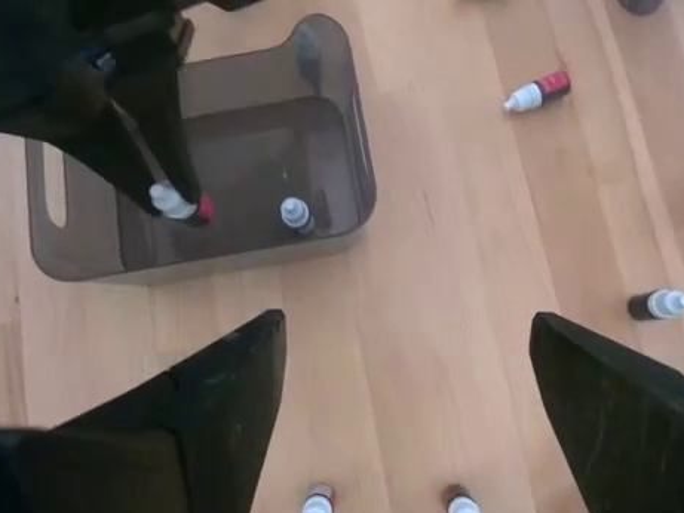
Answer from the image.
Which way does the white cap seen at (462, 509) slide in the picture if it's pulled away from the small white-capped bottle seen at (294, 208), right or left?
right
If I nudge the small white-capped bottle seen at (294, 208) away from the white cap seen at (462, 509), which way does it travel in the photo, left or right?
left
